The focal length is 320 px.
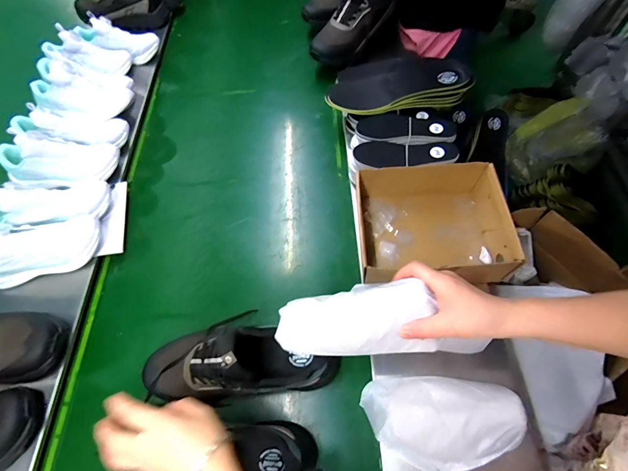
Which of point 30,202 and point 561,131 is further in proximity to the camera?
point 561,131

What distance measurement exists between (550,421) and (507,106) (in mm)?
1373

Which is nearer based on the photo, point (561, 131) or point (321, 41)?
point (321, 41)

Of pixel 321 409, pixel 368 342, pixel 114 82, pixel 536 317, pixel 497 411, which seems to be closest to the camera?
pixel 536 317

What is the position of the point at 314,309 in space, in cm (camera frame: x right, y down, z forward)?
(0.1, 9.6, 42.3)

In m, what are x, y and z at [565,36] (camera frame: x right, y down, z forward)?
(1.166, -0.921, 1.501)

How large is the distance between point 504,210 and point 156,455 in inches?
24.09

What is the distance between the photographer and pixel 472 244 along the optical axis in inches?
25.44

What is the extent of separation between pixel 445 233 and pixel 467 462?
1.282 ft

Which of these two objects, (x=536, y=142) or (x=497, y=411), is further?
(x=536, y=142)

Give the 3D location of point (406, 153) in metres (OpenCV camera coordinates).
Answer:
(0.192, -0.169, 0.668)

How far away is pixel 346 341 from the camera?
1.306 feet

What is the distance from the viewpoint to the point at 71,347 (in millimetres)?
621

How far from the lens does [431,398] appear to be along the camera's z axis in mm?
489

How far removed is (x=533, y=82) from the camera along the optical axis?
1.874 meters

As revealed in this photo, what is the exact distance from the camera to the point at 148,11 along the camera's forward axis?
99.9 centimetres

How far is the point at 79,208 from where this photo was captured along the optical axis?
0.689m

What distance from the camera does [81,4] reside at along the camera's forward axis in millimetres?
1012

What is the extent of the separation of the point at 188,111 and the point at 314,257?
0.584 m

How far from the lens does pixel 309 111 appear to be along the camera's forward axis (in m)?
0.874

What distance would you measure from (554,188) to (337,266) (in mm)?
1052

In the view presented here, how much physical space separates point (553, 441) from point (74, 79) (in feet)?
4.405

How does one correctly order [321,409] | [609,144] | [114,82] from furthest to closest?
[609,144]
[114,82]
[321,409]
